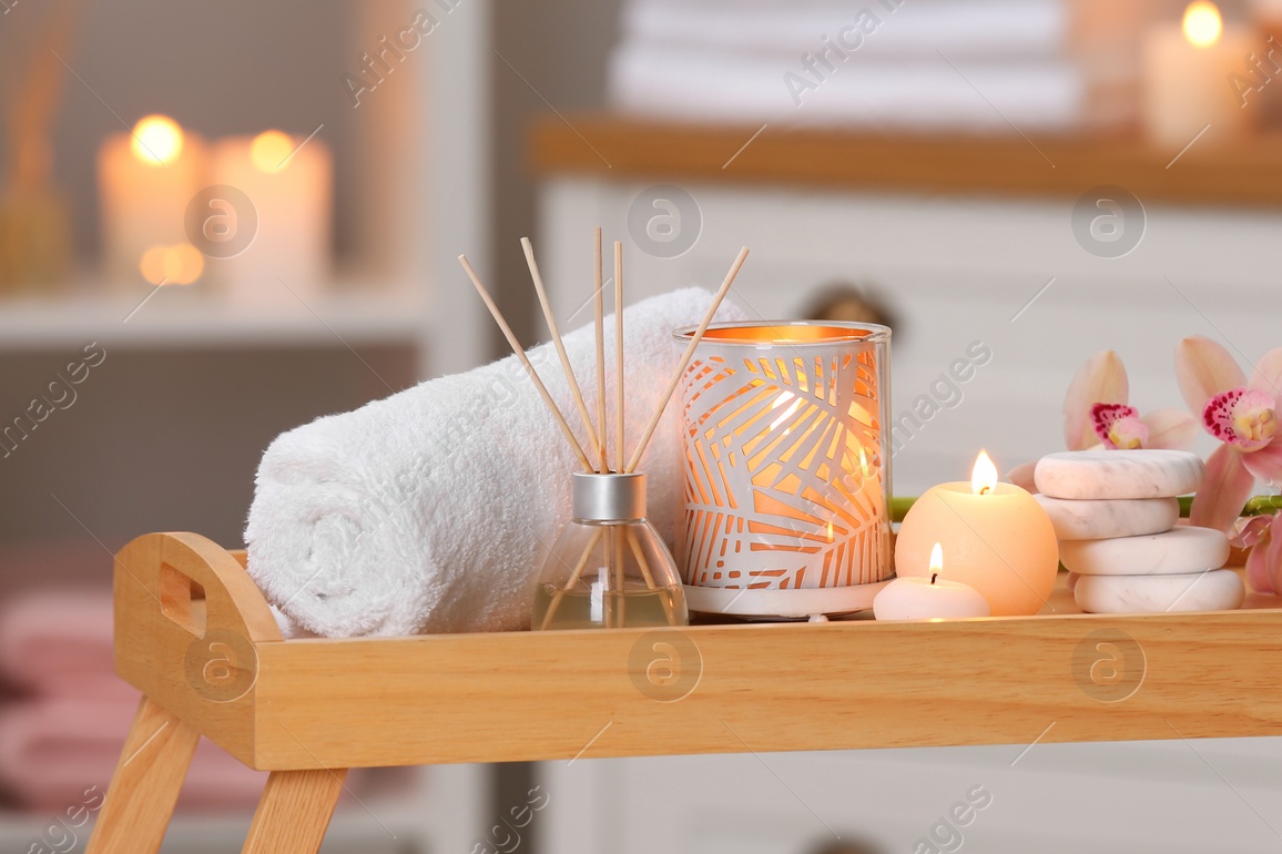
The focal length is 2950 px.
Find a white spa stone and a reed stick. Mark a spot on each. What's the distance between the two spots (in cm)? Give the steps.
White spa stone: at (1118, 474), depth ≈ 110.8 cm
Reed stick: at (600, 346), depth ≈ 106.9 cm
Offset across the image ≈ 19.6 cm
Depth offset = 110.8 - 106.9 = 3.9 cm
Total distance = √(offset across the image² + depth offset²) = √(19.6² + 3.9²) = 20.0 cm
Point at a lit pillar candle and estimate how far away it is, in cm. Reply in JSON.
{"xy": [150, 202], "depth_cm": 203.5}
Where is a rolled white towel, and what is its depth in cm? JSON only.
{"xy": [453, 490], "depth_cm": 104.7}
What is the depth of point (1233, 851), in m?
1.979
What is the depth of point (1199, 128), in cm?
203.5
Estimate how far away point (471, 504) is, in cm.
105.2
